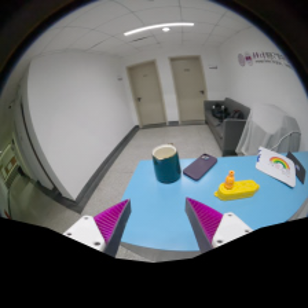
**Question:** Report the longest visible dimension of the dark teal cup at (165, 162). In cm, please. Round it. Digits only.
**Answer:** 15

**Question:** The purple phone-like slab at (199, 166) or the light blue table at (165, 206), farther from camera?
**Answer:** purple phone-like slab

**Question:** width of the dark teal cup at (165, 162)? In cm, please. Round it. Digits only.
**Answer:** 9

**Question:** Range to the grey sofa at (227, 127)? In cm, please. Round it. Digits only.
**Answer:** 149

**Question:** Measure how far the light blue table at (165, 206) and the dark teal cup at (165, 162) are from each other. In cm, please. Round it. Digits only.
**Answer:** 14

